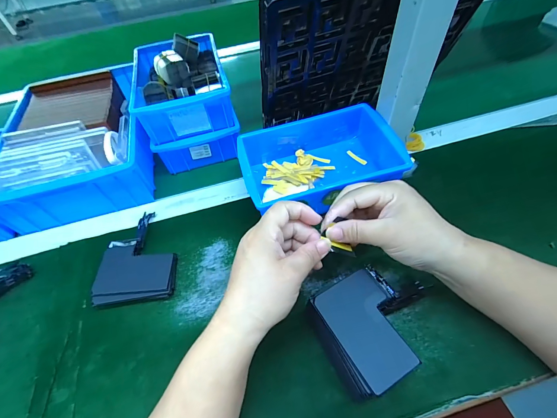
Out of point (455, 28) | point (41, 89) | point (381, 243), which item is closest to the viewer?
point (381, 243)

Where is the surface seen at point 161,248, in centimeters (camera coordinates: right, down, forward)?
(-15.3, 5.2, 37.6)

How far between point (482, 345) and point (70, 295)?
1.490 ft

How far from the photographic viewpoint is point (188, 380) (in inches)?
7.96

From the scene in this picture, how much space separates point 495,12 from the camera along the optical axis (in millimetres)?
847

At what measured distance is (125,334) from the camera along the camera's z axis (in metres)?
0.317

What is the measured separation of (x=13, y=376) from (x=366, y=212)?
40.4cm

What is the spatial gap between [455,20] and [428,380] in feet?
1.441

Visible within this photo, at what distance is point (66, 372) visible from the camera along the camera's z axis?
297 millimetres

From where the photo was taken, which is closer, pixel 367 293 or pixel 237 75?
pixel 367 293

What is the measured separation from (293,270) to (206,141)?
28.1 cm

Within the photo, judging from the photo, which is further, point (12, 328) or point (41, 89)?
point (41, 89)

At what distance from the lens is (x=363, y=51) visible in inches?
15.05

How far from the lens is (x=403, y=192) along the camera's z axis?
0.245 metres

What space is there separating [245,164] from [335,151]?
0.160 m

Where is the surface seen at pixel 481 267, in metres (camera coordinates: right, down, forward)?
(0.162, 0.047, 0.231)

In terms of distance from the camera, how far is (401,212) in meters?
0.241

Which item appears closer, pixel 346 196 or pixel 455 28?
pixel 346 196

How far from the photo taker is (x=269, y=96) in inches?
14.99

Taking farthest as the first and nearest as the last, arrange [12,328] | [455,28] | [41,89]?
1. [41,89]
2. [455,28]
3. [12,328]

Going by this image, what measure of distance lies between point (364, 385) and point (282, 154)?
1.055ft

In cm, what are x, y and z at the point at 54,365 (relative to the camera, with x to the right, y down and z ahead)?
(-23.3, 16.3, 30.2)

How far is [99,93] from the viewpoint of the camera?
545mm
